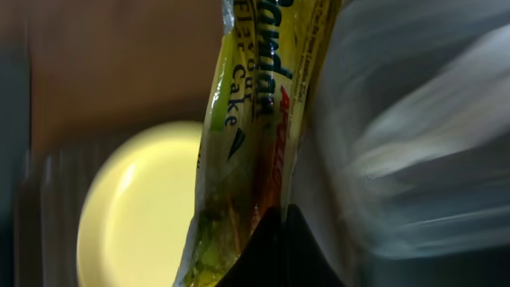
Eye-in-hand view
right shift needed to reach the yellow plate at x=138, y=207? (yes/no)

No.

Looking down the gripper's axis, how far ahead of the tips is the yellow plate? A rough figure will do.

12 centimetres.

